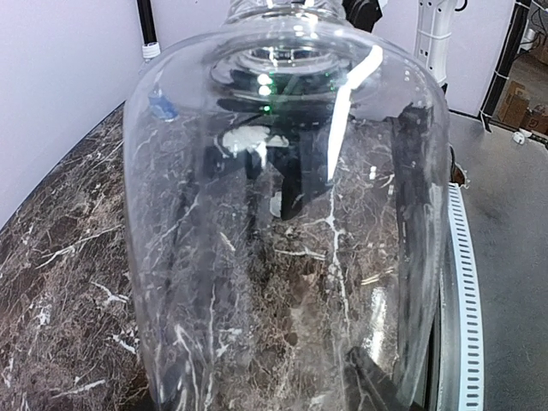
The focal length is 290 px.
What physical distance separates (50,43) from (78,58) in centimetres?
9.4

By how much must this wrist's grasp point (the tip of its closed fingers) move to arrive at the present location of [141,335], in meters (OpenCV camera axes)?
(-0.153, 0.103, 0.218)

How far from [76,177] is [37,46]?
30.8 centimetres

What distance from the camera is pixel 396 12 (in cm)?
57.2

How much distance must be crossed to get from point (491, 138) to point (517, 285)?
1.474ft

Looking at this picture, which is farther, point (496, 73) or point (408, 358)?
point (496, 73)

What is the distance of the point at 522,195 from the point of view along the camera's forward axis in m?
0.46

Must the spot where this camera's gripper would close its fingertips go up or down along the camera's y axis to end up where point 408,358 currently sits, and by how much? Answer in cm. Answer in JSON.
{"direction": "down", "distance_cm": 12.2}

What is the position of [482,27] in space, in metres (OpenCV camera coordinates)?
(0.538, -0.442, 0.502)

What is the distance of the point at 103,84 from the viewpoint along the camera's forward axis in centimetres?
65.9

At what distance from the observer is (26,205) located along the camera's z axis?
461 millimetres

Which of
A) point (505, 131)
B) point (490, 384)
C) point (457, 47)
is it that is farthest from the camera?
point (505, 131)

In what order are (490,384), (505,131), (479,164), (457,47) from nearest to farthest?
1. (490,384)
2. (479,164)
3. (457,47)
4. (505,131)

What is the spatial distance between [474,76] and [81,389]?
3.351ft

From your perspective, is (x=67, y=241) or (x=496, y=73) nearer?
(x=67, y=241)

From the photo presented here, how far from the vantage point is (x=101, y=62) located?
24.68 inches

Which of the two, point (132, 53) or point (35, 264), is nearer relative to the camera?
point (35, 264)

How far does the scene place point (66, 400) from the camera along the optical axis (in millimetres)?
243

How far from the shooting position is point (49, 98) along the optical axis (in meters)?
0.50

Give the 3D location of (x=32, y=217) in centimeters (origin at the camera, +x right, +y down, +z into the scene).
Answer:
(-44.5, 2.4, 43.8)

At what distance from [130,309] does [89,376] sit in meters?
0.10

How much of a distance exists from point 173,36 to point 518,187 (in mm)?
1005

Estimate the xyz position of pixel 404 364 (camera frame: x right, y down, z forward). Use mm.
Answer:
(157, 181, 277)

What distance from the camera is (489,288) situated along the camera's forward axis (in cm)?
33.6

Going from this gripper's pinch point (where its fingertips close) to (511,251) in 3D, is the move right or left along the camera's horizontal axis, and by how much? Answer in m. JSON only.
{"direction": "right", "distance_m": 0.413}

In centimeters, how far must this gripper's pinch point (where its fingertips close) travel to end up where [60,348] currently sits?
35.9

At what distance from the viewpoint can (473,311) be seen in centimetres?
31.6
